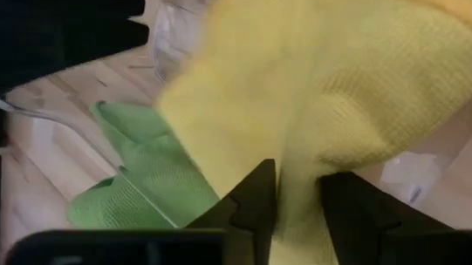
You're trying to reach the yellow cloth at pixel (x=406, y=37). Move left or right?
=> right
In the camera's picture, would you move the gripper up or down to point at the yellow cloth?
=> up
In gripper-forward terms, how far away is the lime green towel at pixel (x=133, y=135) from the tips? Answer in mm.
=> 119 millimetres
By how much, and which way, is the lime green towel at pixel (x=133, y=135) off to the side of the gripper? Answer in mm.
=> 128 millimetres left
